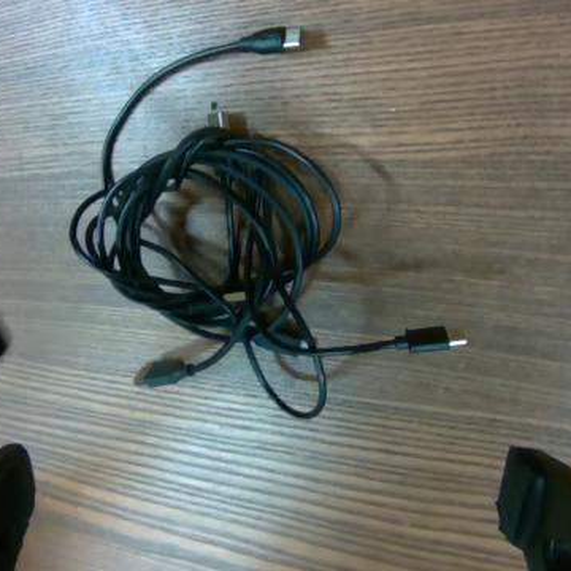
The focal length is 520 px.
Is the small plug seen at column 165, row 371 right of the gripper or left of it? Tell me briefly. Hmm, left.
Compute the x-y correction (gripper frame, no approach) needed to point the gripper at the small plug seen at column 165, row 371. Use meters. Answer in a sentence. It's 0.066m left and 0.101m down.
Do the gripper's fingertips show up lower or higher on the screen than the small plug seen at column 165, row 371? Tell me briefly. In the picture, the gripper's fingertips appear lower than the small plug seen at column 165, row 371.
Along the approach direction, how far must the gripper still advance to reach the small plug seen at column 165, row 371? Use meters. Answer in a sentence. That'd be 0.181m.
